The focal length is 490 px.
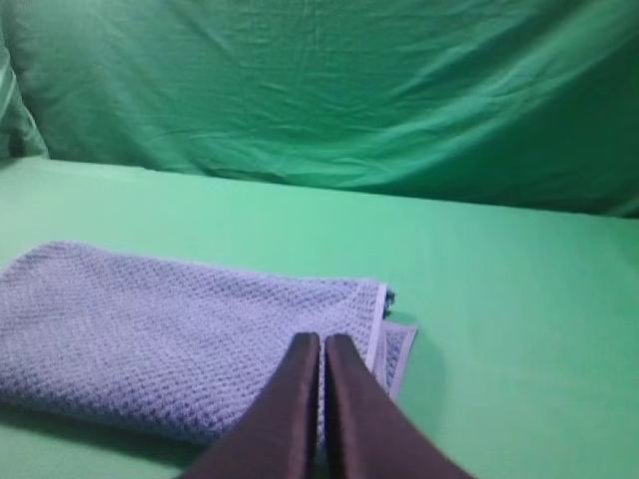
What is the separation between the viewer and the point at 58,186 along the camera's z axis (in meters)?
0.832

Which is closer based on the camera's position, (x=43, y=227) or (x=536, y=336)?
(x=536, y=336)

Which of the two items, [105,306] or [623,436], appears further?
[105,306]

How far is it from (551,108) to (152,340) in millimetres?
558

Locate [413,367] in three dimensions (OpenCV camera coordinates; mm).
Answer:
(79, 118, 414)

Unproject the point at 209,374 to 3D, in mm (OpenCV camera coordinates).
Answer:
(-84, 112, 376)

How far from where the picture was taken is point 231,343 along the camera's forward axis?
1.349 feet

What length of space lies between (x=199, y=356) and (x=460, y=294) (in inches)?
10.47

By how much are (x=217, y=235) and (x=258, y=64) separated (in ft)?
0.976

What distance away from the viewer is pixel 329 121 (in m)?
0.772

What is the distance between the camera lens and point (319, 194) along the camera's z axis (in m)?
0.762

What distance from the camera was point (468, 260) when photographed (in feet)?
1.849

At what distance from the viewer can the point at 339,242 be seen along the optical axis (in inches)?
24.19

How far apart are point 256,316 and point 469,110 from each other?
0.432m

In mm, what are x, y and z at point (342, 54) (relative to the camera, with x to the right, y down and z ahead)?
(34, -253, 722)

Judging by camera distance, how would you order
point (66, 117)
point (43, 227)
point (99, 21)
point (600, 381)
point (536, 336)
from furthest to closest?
point (66, 117) > point (99, 21) > point (43, 227) > point (536, 336) > point (600, 381)

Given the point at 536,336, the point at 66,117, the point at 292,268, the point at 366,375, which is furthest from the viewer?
the point at 66,117

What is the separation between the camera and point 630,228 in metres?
0.623

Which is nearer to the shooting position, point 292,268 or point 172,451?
point 172,451

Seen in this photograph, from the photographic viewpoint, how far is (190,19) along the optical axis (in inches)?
30.72

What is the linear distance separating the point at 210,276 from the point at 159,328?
76 mm

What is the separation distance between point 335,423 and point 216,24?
0.783 m

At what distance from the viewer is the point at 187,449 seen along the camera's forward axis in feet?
1.142
